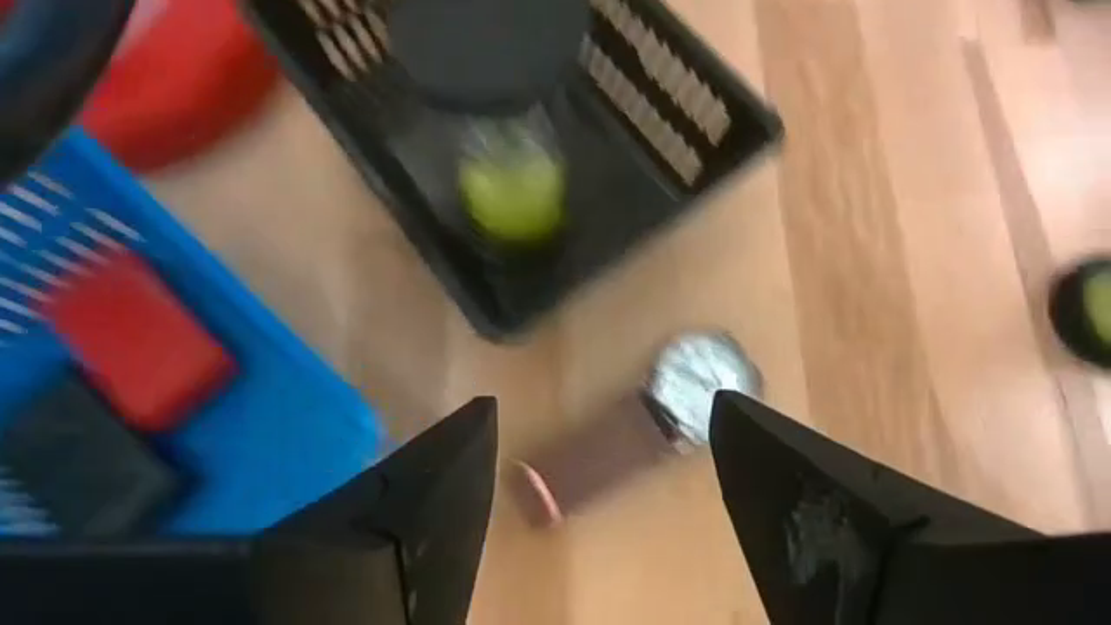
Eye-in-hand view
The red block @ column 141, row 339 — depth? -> about 190 mm
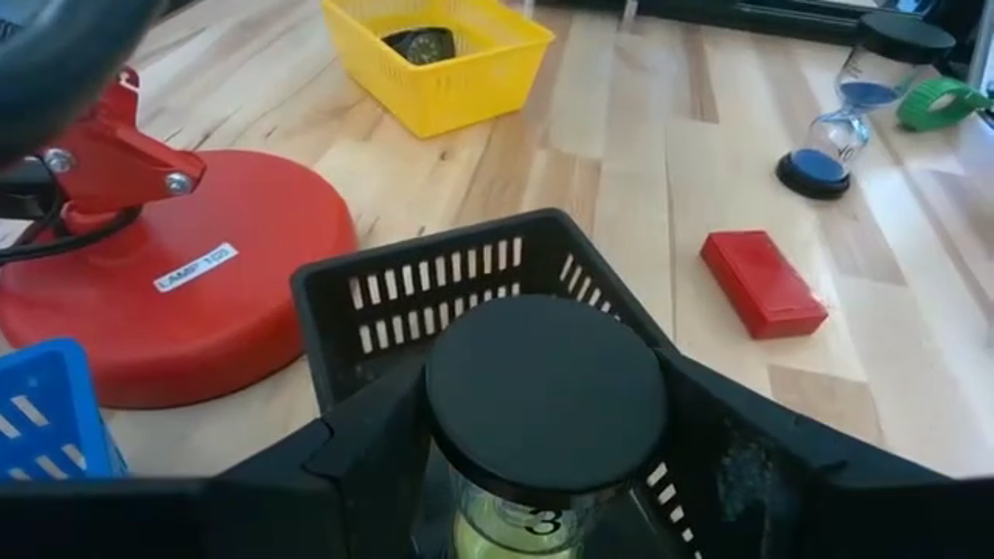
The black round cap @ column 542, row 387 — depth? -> about 90 mm
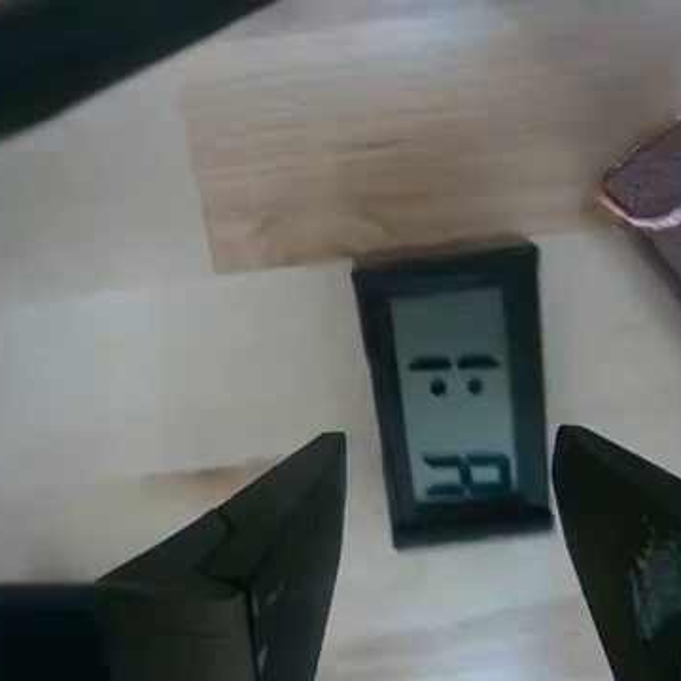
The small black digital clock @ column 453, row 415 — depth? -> about 124 mm
